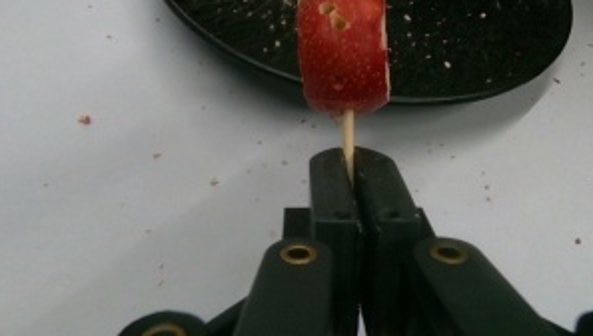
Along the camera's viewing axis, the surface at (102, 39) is nineteen centimetres out.
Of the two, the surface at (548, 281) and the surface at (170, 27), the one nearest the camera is the surface at (548, 281).
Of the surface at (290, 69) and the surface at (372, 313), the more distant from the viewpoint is the surface at (290, 69).
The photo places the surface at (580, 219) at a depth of sixteen centimetres.
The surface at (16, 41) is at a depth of eighteen centimetres.
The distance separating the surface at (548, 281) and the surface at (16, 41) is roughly twenty-three centimetres.
